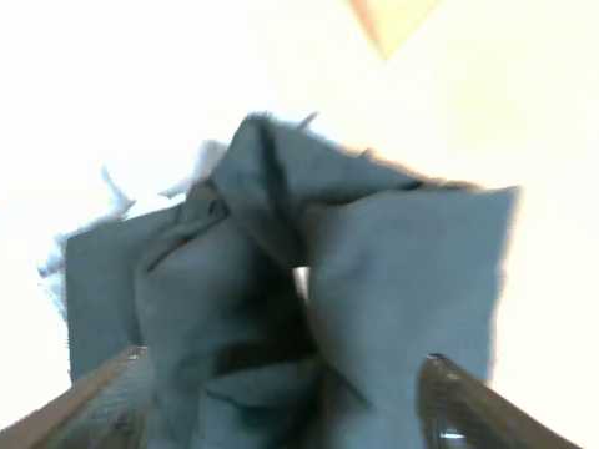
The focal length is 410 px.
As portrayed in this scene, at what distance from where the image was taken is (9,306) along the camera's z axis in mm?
258

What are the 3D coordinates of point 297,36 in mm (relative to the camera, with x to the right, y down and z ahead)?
(-2, -201, 432)

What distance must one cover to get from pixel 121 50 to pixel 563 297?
1.645 feet

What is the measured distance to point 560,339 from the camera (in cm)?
46.7

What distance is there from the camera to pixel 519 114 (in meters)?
0.390

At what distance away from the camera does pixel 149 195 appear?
1.033 ft

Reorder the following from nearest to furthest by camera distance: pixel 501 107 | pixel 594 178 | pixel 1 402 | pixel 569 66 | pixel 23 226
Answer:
pixel 1 402 → pixel 23 226 → pixel 569 66 → pixel 594 178 → pixel 501 107

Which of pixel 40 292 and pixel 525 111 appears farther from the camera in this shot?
pixel 525 111

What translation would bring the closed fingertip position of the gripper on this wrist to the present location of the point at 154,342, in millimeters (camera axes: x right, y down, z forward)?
(-61, 18, 81)

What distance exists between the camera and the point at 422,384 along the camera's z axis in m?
0.095

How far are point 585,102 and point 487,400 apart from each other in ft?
1.210

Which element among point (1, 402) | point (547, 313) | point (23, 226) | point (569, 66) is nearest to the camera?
point (1, 402)

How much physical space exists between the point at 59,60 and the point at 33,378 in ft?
0.775

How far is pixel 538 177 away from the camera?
1.325ft

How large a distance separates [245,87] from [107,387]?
35.0 cm

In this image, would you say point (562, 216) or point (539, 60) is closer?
point (539, 60)

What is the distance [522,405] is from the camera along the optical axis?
455mm

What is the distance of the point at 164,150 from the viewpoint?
33.1cm

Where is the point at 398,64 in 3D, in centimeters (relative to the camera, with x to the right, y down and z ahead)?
(11.4, -18.5, 46.9)

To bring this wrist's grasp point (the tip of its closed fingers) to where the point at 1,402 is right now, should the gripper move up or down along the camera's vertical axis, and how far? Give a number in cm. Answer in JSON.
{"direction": "down", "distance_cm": 7.8}

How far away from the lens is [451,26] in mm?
405

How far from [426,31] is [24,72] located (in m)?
0.375

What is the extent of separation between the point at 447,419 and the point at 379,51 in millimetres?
473

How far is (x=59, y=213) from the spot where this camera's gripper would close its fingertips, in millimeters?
256

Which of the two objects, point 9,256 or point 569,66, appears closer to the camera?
point 9,256

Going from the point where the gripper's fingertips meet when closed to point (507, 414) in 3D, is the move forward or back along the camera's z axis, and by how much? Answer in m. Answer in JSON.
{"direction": "back", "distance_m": 0.030}

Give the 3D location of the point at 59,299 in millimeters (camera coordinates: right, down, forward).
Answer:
(-164, 52, 271)
